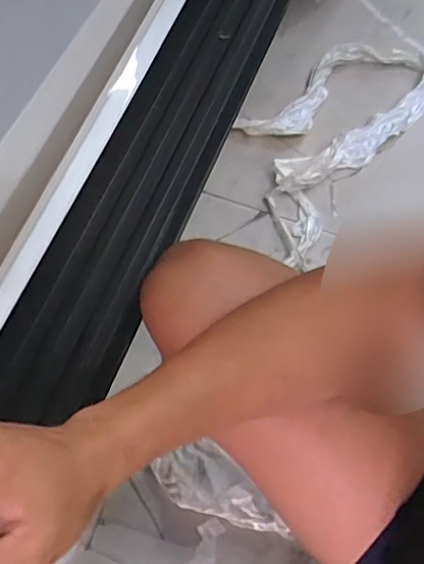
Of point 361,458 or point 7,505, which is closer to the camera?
point 7,505

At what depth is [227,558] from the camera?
0.84 m

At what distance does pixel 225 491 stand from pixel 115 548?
0.18 m

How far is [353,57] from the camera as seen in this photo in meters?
1.09

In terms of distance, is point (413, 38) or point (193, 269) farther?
point (413, 38)

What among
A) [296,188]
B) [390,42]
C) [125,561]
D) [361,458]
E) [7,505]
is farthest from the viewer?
[390,42]

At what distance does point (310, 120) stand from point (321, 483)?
29.18 inches

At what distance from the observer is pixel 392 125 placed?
1.04 m

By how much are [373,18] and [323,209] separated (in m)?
0.42

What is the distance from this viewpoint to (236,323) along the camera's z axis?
1.395 ft

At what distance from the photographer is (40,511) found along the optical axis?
0.31m

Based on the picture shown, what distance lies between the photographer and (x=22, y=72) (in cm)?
52.4

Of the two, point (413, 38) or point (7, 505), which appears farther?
point (413, 38)

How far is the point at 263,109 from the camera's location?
122.9 centimetres

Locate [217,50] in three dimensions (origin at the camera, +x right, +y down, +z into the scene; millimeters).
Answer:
(7, -287, 699)

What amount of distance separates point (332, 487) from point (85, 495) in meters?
0.24

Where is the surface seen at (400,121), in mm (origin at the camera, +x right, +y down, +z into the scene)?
(344, -294, 1043)

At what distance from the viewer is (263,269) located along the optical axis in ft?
1.63

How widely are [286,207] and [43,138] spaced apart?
1.868 feet

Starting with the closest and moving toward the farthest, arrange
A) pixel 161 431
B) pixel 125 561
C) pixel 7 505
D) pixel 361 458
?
pixel 7 505, pixel 161 431, pixel 361 458, pixel 125 561

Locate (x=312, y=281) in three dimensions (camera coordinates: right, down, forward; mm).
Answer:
(78, -1, 449)

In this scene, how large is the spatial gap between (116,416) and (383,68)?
3.157 ft

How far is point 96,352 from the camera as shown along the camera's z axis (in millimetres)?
565
